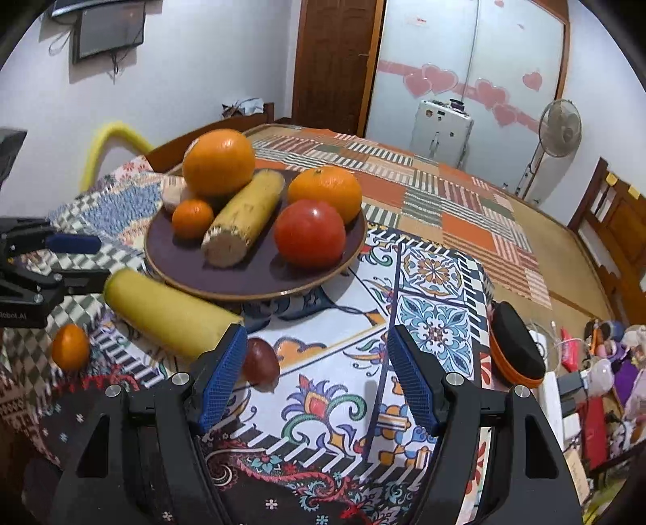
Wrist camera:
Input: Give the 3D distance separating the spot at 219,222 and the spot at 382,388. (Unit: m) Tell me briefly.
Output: approx 0.151 meters
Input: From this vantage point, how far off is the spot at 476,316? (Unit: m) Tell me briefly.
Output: Roughly 0.172 meters.
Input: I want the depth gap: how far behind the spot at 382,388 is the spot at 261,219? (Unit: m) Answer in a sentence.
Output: I'd say 0.053 meters.
